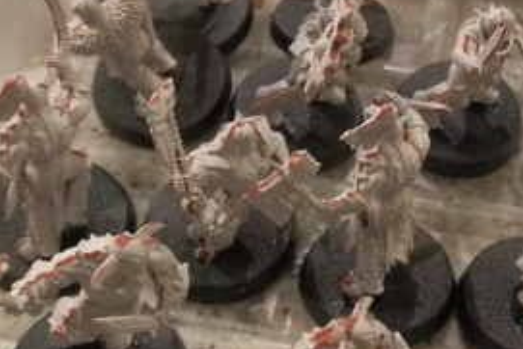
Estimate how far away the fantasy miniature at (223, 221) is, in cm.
15.6
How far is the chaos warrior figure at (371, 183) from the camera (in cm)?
14.9
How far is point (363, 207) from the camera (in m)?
0.137
